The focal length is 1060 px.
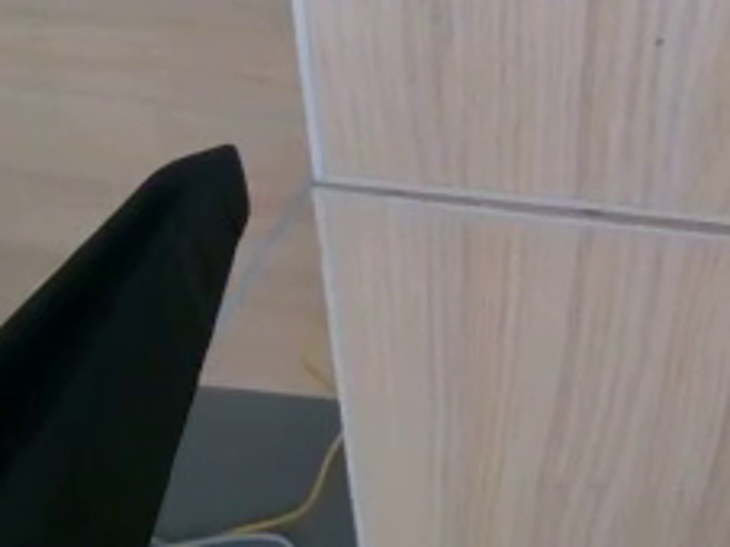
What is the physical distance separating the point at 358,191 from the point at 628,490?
0.19 m

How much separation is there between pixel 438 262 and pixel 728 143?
0.373ft

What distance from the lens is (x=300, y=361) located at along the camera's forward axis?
3.961 feet

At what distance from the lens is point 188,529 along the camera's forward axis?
45.87 inches

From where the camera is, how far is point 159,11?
0.92 m

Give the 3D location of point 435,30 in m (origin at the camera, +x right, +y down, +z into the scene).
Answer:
(0.021, -0.070, 0.310)

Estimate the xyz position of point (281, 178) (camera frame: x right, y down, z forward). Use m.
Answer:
(-0.074, -0.086, 1.026)

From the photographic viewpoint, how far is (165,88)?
982 mm

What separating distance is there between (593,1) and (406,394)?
0.20 meters

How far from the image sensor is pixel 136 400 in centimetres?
10.4

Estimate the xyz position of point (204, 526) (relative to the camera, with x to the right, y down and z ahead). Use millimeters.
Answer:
(-157, 259, 1164)

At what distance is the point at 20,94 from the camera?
3.367ft

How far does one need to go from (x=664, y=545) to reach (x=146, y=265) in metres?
0.43

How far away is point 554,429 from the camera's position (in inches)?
17.27

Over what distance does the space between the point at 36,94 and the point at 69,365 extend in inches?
38.40

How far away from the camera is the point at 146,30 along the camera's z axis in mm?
939

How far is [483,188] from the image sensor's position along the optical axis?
1.151ft
